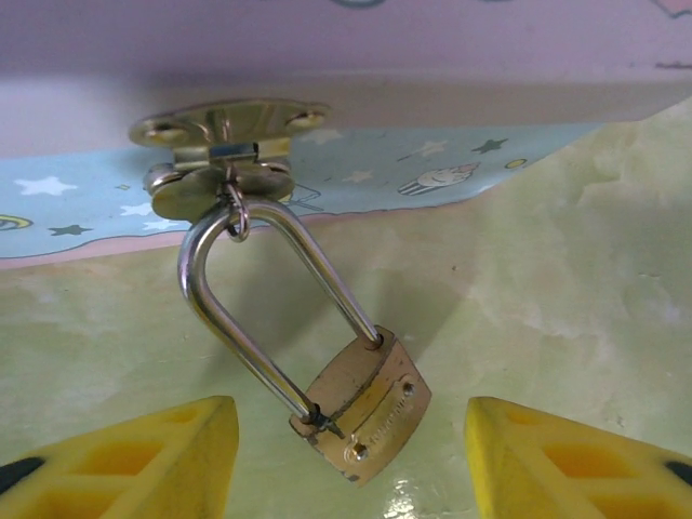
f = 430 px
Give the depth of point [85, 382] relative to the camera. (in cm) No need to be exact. Approx. 9cm.
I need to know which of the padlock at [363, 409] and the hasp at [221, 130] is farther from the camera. The padlock.
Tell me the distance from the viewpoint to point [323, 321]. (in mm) Approx. 114mm.
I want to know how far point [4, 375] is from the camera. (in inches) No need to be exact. Approx. 4in.
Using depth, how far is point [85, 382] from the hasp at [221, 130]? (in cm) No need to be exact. Approx. 7cm.
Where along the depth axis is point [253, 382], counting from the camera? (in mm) Approx. 105mm.
